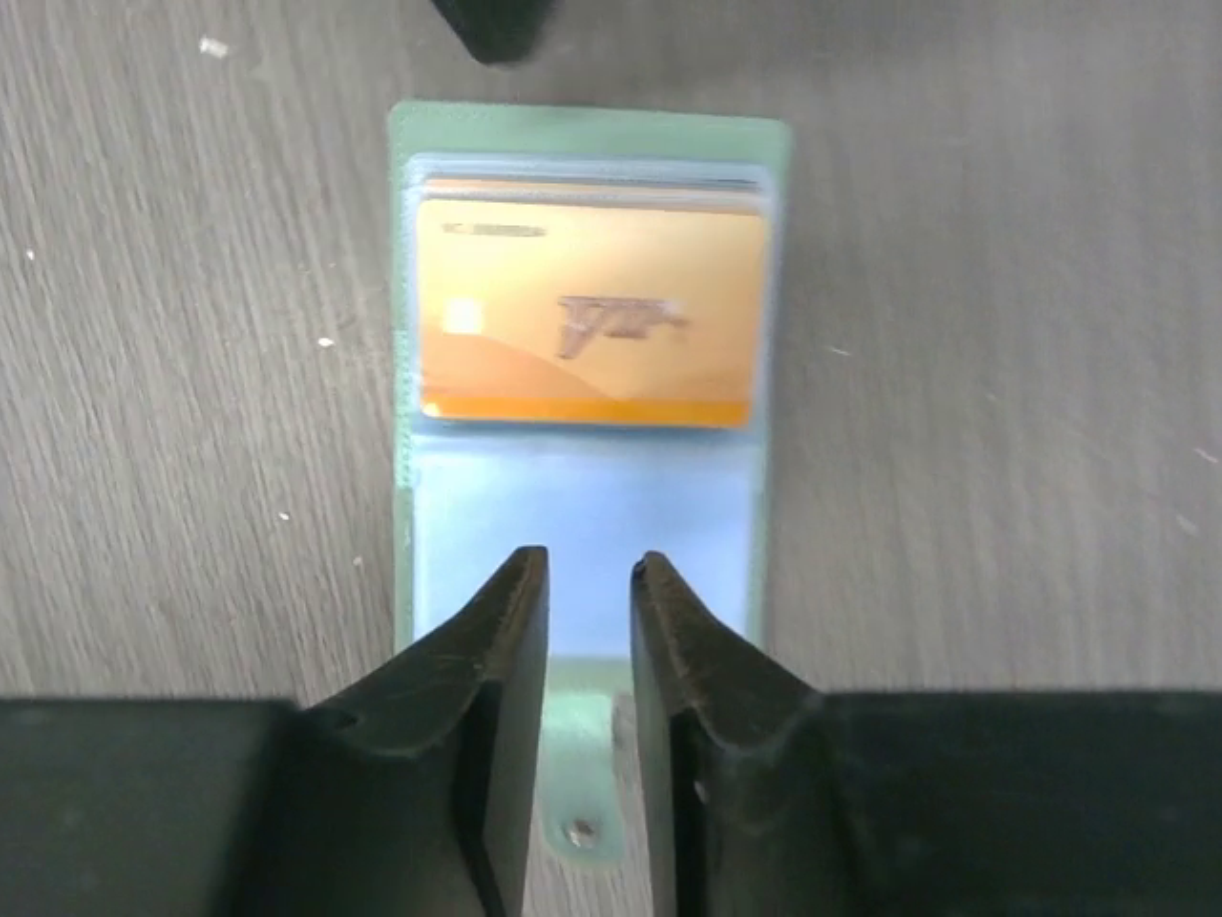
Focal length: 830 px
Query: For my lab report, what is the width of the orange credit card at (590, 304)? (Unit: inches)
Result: I'd put it at 2 in.
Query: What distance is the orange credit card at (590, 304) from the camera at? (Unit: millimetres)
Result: Somewhere near 207 mm.
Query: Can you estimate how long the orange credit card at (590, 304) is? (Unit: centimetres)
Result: It measures roughly 9 cm.
